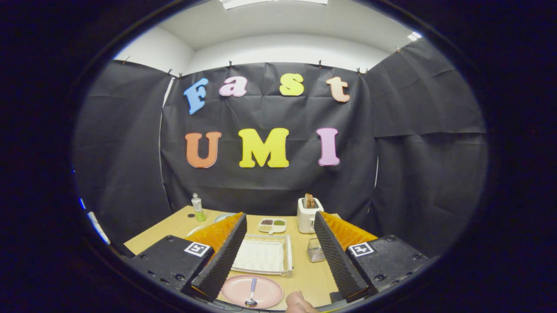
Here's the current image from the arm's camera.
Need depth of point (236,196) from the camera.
roughly 94.5 centimeters
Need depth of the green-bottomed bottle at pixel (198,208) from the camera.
roughly 68.2 centimeters
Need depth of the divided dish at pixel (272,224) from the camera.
roughly 71.2 centimeters
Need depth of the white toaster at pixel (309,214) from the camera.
roughly 63.1 centimeters
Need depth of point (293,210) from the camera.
roughly 95.1 centimeters
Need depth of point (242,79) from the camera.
roughly 88.8 centimeters
